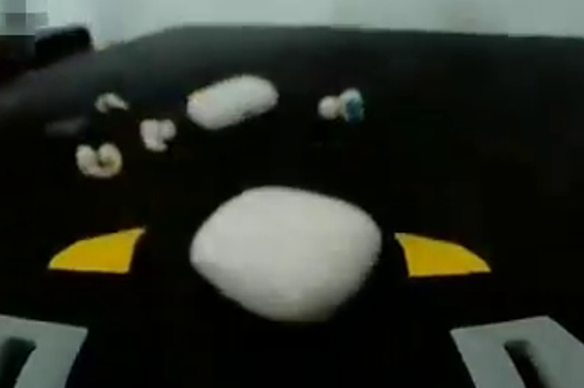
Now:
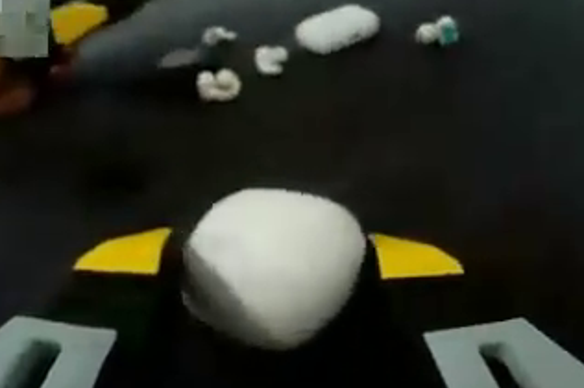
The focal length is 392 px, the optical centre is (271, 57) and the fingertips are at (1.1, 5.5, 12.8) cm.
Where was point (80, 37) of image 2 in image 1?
out of view
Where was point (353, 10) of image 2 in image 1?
[250, 81]
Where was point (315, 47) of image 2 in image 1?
[204, 122]
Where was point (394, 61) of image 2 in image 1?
[292, 138]
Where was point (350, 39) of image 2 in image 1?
[242, 115]
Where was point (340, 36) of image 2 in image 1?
[233, 110]
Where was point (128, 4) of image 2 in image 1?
[11, 66]
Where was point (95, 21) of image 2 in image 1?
out of view
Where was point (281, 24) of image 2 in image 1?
[173, 95]
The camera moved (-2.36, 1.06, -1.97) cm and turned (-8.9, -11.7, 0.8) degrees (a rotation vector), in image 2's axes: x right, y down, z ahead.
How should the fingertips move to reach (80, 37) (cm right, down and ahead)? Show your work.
Same point in image 1: out of view, so can't triangulate
Depth by eye ≈ 27.8 cm
Right of the camera ≈ -14.8 cm
Down from the camera ≈ -1.5 cm
Offset = (right, down, depth) - fingertips = (-14.8, -1.5, 27.8) - (1.1, 5.5, 12.8) = (-15.9, -7.0, 15.0) cm
Would closing now pinch that exact spot? no
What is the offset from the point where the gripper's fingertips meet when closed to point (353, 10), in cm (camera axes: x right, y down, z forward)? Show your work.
Same point in image 1: (250, 81)
Lens distortion: too large to triangulate
Depth by eye ≈ 29.9 cm
Right of the camera ≈ 6.4 cm
Down from the camera ≈ -3.7 cm
Offset = (right, down, depth) - fingertips = (6.4, -3.7, 29.9) - (1.1, 5.5, 12.8) = (5.3, -9.2, 17.1) cm
Would closing now pinch that exact spot? no
